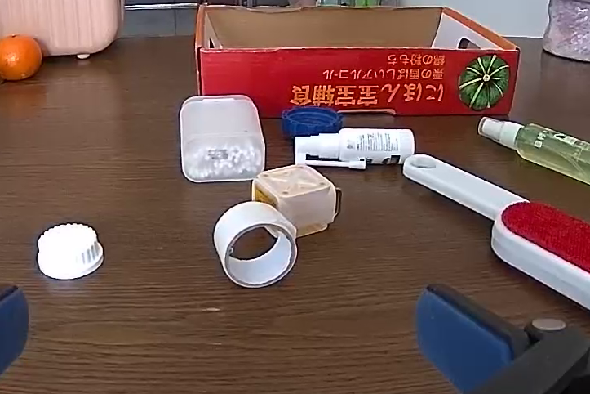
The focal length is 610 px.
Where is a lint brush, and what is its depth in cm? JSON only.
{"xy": [550, 241], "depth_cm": 32.8}
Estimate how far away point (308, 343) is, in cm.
30.4
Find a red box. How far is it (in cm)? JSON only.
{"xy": [358, 78], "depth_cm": 58.0}
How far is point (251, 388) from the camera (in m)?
0.274
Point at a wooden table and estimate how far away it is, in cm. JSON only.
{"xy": [105, 184], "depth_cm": 47.3}
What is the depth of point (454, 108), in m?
0.598
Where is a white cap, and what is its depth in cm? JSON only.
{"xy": [70, 251], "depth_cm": 35.7}
